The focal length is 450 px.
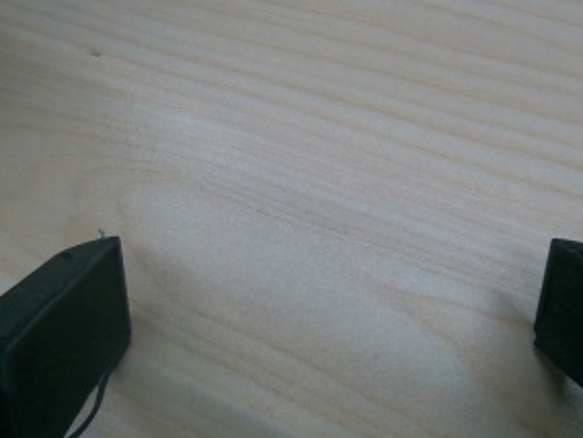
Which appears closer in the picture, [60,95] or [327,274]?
[327,274]

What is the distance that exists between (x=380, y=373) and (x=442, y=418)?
15 mm

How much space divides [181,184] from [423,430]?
0.266 ft

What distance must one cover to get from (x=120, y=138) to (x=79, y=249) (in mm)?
57

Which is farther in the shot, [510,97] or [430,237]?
[510,97]

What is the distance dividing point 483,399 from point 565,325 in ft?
0.081

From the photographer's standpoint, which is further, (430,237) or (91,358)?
(430,237)

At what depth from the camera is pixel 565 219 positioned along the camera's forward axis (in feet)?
0.368

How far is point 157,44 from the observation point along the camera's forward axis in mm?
142

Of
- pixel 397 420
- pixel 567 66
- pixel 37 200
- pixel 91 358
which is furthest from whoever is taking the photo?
pixel 567 66

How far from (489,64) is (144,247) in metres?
0.114

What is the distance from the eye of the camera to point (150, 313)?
0.101 metres

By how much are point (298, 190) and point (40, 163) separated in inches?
2.78

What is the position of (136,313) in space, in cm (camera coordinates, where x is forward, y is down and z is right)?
(10.1, 2.1, -3.5)

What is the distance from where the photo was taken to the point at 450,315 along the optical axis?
0.101 meters

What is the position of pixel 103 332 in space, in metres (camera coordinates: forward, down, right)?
(0.073, 0.019, -0.031)

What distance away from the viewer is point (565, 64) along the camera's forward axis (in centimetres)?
13.7

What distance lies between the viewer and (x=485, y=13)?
0.486 ft

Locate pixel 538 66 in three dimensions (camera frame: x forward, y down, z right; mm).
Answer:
(137, -47, 76)

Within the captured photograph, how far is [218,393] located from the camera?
9.3 cm

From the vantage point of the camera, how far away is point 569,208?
0.372 feet

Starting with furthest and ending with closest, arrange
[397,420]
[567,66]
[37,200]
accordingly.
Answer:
1. [567,66]
2. [37,200]
3. [397,420]

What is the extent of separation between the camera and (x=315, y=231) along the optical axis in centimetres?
11.1
